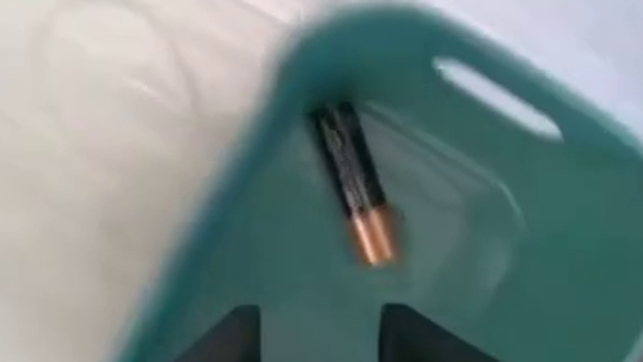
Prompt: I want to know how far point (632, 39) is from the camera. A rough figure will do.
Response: Roughly 21 cm from the viewpoint.

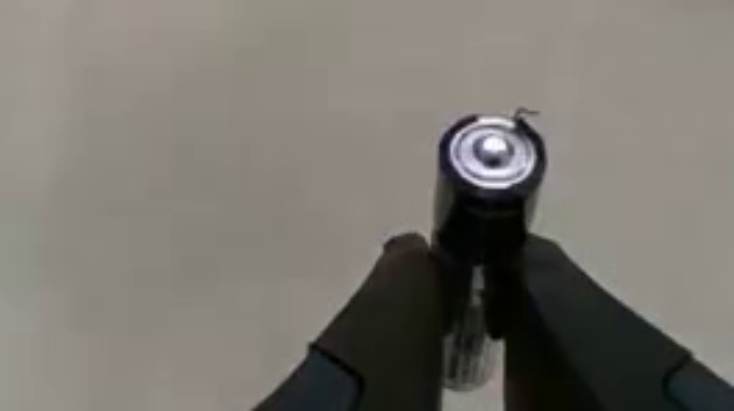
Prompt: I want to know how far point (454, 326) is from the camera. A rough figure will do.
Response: Roughly 10 cm from the viewpoint.

